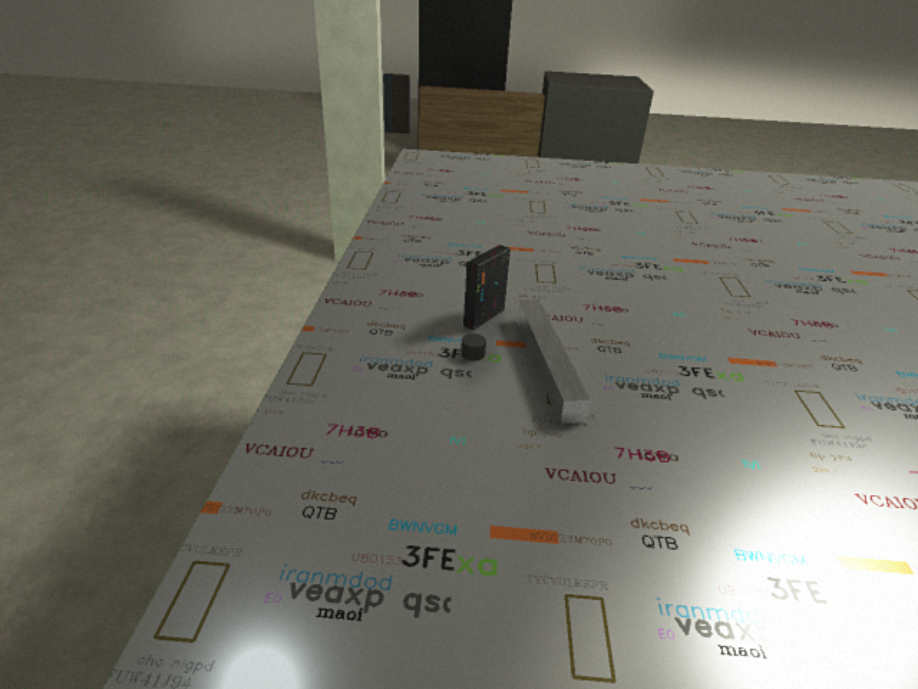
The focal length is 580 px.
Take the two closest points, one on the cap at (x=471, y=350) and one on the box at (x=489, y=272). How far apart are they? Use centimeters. 3
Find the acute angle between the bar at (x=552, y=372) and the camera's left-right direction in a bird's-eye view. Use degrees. 82
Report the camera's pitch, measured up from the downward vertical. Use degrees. 56
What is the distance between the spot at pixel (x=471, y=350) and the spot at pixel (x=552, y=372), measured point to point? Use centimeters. 8
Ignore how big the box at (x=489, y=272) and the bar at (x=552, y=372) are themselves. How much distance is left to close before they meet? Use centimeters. 2
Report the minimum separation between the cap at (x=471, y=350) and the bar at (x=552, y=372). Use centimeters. 4
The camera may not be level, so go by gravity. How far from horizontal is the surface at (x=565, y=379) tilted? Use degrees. 0
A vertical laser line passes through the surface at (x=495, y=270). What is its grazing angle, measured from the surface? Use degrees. 0
